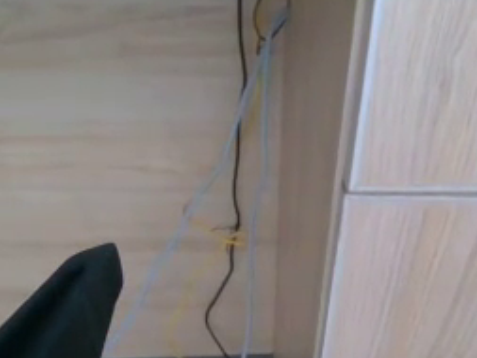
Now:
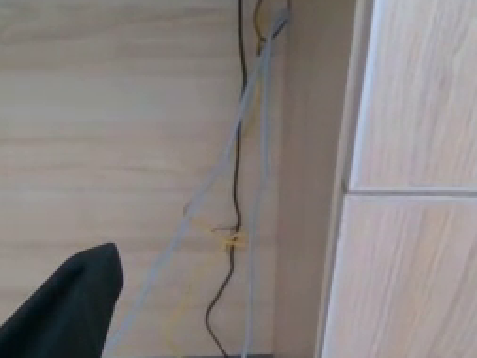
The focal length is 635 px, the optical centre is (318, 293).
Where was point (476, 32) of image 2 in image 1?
[476, 32]
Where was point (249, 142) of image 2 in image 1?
[249, 141]
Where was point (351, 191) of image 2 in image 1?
[351, 191]
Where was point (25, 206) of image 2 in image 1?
[24, 205]
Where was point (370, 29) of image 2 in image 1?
[370, 29]
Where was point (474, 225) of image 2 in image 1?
[474, 225]
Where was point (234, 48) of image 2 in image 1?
[234, 47]
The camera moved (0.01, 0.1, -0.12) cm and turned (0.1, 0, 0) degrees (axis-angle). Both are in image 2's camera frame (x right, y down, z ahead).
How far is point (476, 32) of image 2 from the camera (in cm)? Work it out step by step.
Same point in image 1: (476, 32)
Lens distortion: small
Corrected for the turn = (476, 32) rotated by (-0.1, 0, 0) degrees = (476, 33)
Parallax in y = 33 − 32 = 1 px, too small to triangulate
Depth by eye ≈ 30.9 cm
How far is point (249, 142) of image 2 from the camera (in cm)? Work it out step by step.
Same point in image 1: (249, 141)
Lens distortion: small
Corrected for the turn = (249, 141) rotated by (-0.1, 0, 0) degrees = (249, 142)
Parallax in x = 249 − 249 = 0 px, too small to triangulate
Depth by eye ≈ 92.8 cm
